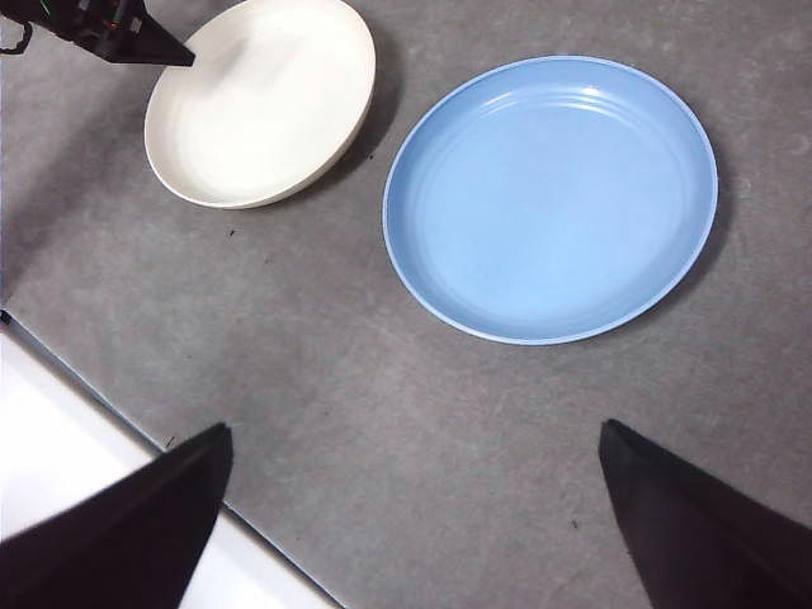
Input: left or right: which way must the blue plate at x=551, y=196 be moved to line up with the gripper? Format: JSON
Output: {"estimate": "left"}
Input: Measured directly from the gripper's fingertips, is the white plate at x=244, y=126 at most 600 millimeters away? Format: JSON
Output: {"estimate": true}
